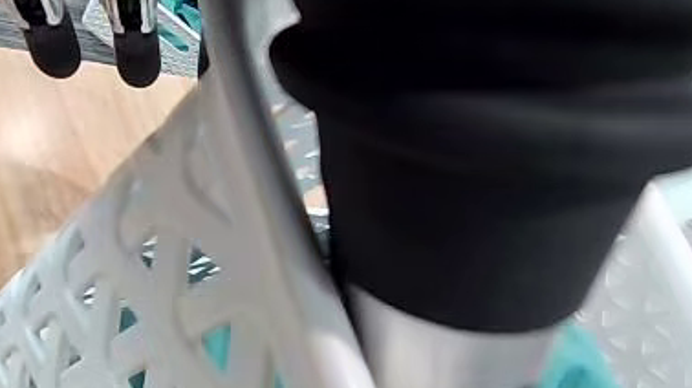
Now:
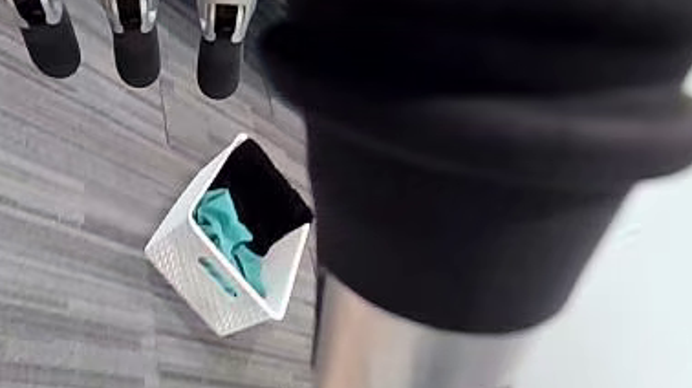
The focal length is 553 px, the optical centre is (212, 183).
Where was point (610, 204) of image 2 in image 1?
on the gripper
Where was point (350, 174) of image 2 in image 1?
on the gripper
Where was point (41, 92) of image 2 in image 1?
out of view
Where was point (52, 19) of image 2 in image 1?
on the gripper
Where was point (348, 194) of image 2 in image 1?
on the gripper
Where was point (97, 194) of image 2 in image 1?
out of view
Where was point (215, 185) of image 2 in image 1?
out of view
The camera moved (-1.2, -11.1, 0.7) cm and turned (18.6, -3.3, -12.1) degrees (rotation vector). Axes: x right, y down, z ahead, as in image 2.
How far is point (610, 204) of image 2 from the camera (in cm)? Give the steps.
In image 1: it moves with the camera, so can't triangulate
Depth ~ 6.2 cm
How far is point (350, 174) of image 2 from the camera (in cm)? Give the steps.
In image 1: it moves with the camera, so can't triangulate
Depth ~ 6.8 cm
